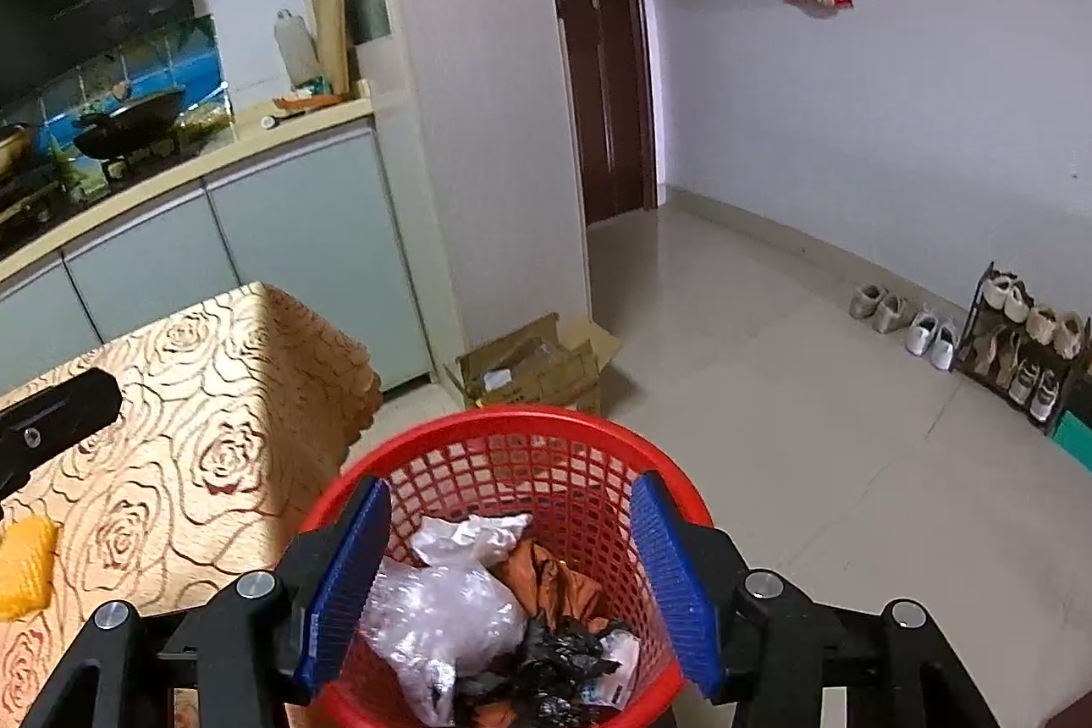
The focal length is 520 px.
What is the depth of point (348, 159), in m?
1.026
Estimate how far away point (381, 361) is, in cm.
131.5
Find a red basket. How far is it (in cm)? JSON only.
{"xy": [565, 467], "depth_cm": 31.0}
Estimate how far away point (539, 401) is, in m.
1.040
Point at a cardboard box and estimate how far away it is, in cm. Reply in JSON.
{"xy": [555, 364], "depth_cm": 103.5}
